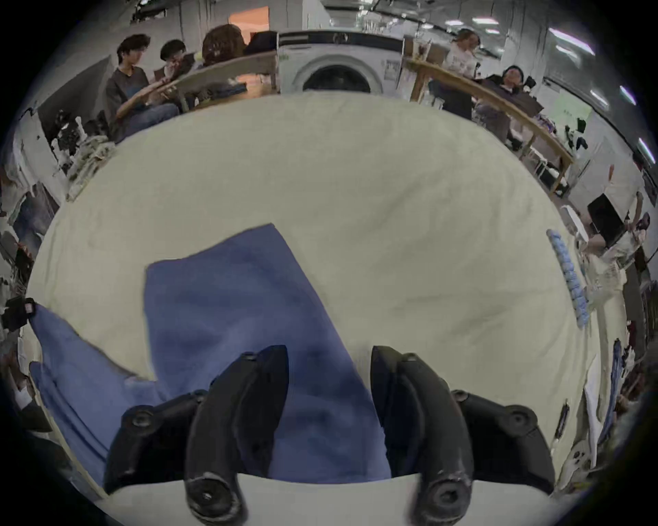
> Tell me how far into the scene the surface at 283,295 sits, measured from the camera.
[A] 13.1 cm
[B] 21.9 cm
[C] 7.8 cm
A
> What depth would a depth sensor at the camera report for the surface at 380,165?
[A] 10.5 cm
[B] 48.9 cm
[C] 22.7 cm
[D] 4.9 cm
C
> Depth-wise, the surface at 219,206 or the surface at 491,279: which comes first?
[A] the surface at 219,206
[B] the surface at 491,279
B
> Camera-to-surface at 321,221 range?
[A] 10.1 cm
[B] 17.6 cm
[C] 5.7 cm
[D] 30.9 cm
B
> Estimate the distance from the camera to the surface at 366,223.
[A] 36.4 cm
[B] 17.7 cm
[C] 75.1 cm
B
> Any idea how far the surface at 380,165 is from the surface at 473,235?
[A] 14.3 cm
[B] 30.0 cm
A
